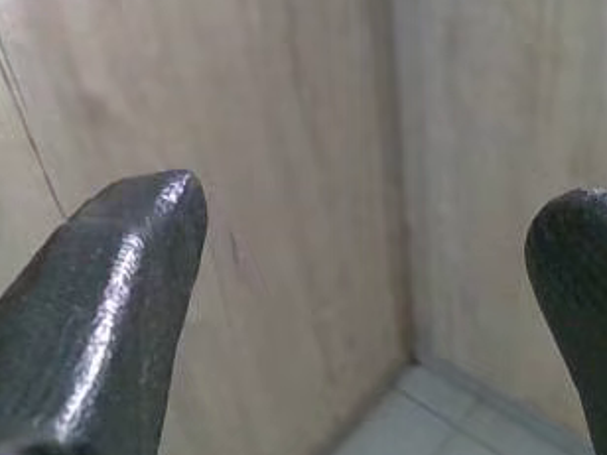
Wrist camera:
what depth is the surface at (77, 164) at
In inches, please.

21.2 in

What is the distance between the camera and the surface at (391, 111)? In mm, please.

802 mm

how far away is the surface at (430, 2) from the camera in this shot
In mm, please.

710 mm

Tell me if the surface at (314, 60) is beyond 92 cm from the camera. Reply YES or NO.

NO

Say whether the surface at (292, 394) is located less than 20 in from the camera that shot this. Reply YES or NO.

NO

